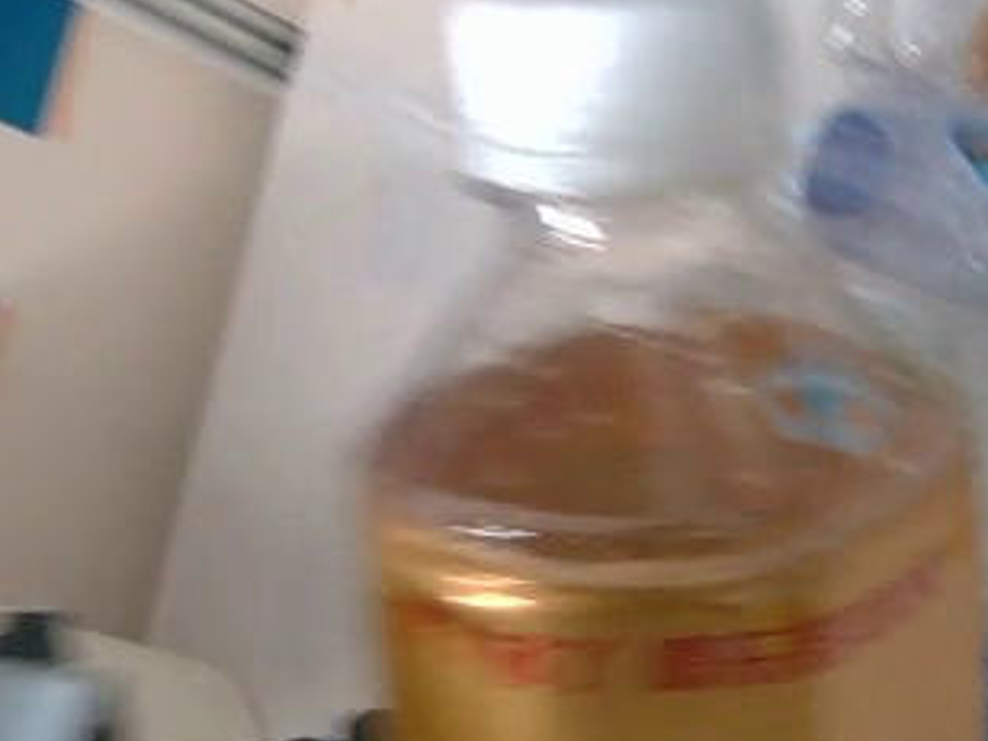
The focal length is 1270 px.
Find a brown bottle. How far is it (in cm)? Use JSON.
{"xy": [681, 582], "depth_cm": 11.0}
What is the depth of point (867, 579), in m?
0.114
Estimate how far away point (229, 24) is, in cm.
87.5
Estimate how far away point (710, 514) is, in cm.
11.5
